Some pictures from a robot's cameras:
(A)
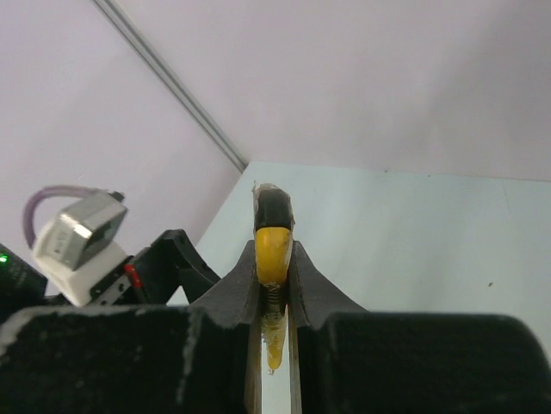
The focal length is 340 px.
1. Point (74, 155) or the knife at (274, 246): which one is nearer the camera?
knife at (274, 246)
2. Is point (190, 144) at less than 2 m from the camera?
Yes.
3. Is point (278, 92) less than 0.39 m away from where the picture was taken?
No.
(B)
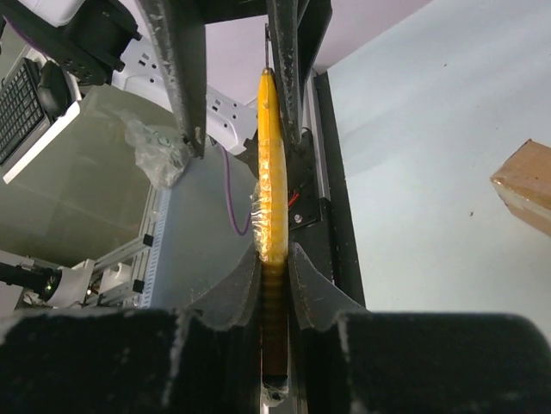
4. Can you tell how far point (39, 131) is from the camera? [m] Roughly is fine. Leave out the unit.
0.70
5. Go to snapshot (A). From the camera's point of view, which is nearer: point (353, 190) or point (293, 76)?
point (293, 76)
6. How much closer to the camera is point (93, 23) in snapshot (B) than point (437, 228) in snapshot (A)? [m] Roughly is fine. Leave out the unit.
0.23
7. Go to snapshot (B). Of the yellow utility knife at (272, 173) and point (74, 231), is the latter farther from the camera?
Yes.
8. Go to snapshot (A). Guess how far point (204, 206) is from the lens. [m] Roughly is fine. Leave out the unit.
0.99
